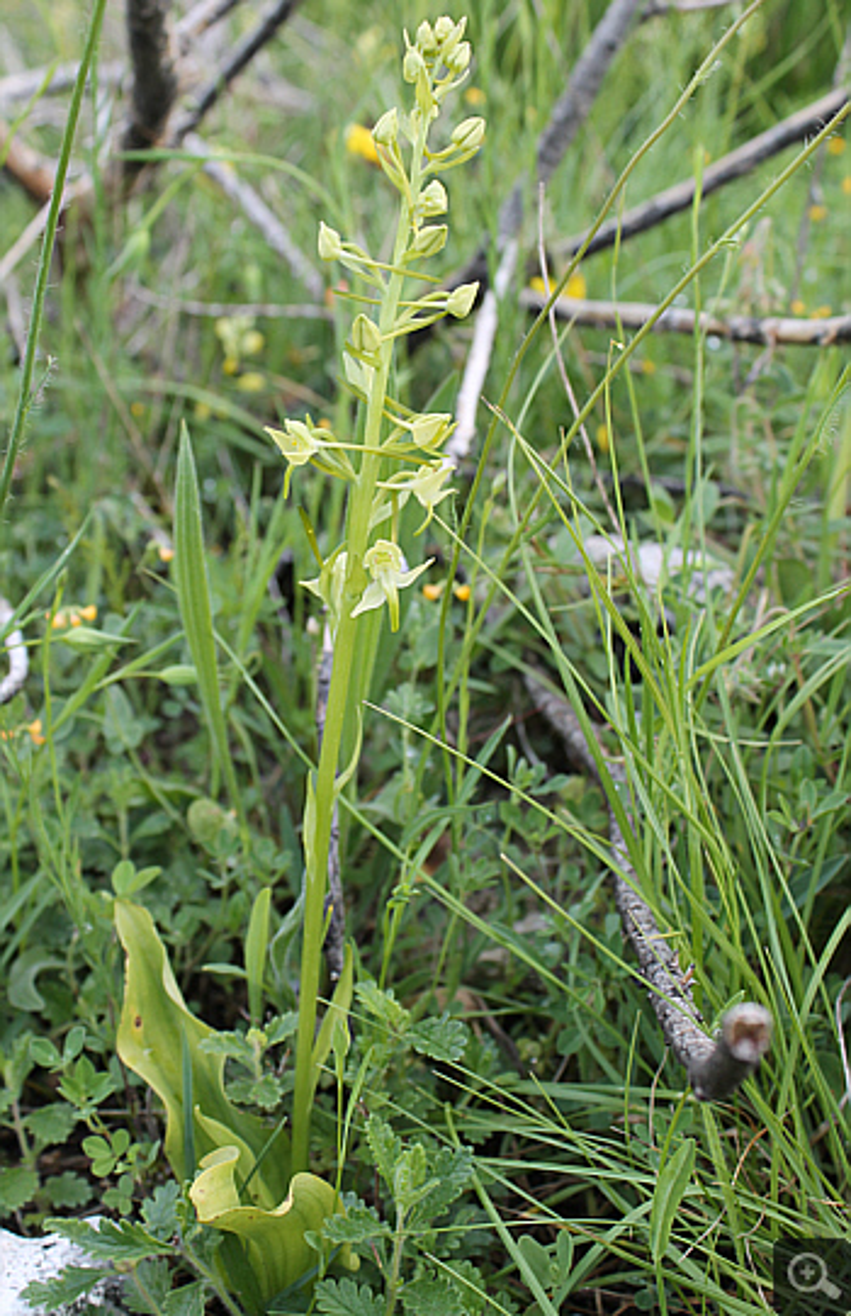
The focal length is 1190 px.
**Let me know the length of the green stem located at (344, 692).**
about 28.3 cm

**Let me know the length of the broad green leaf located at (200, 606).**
about 13.1 cm

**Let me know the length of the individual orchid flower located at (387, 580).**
about 2.1 cm

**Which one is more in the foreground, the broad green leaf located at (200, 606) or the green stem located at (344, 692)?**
the green stem

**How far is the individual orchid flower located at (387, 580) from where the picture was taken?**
about 31.6 cm

